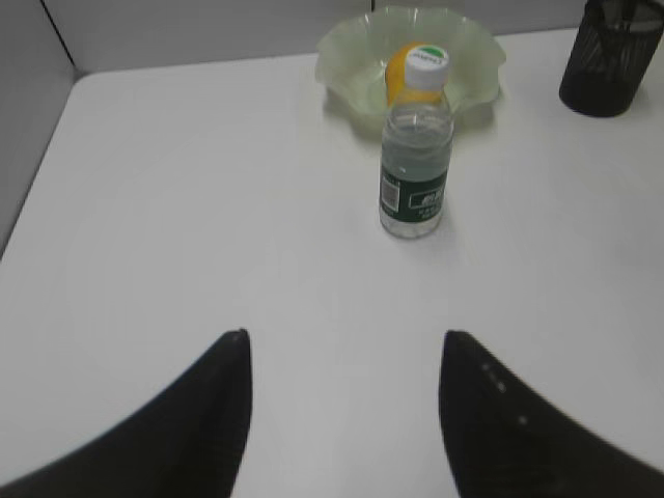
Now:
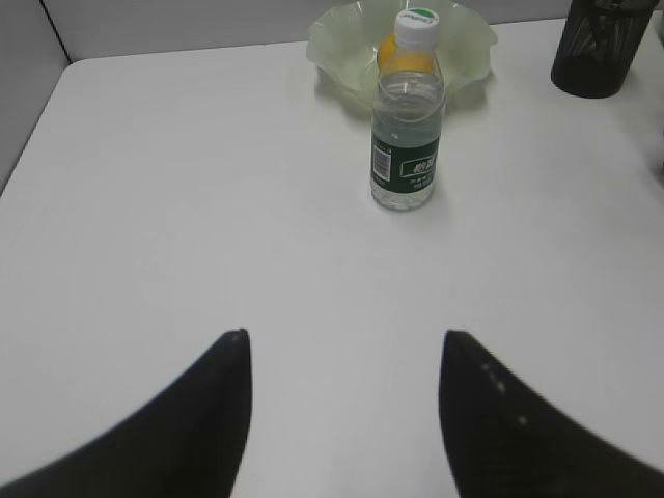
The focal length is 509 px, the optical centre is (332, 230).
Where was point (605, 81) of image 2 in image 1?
[613, 100]
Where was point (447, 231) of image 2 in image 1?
[454, 259]
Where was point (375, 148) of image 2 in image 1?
[383, 180]
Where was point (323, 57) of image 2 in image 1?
[331, 77]
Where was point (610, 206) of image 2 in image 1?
[617, 234]
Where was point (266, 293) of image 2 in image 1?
[276, 322]
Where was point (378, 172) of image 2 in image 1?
[386, 202]
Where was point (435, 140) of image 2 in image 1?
[443, 173]
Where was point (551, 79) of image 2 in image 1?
[559, 96]
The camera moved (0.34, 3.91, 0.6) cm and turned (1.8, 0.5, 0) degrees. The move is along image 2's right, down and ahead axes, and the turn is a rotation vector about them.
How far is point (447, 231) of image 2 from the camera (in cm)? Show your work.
Same point in image 1: (454, 259)
Lens distortion: small
Corrected for the turn = (454, 259) rotated by (-1.8, -0.5, 0) degrees = (450, 275)
Parallax in y = 275 - 231 = 44 px
Pixels from centre = 275 - 230 = 45 px
Depth = (focal length * move down - pixels from centre * move ahead) / parallax = (509 * 3.91 - 45 * 0.6) / 44 = (1990.19 - 27) / 44 = 1963.19 / 44 = 44.6 cm
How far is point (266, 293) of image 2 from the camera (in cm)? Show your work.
Same point in image 1: (276, 322)
Lens distortion: small
Corrected for the turn = (276, 322) rotated by (-1.8, -0.5, 0) degrees = (271, 339)
Parallax in y = 339 - 293 = 46 px
Pixels from centre = 339 - 230 = 109 px
Depth = (focal length * move down - pixels from centre * move ahead) / parallax = (509 * 3.91 - 109 * 0.6) / 46 = (1990.19 - 65.4) / 46 = 1924.79 / 46 = 41.8 cm
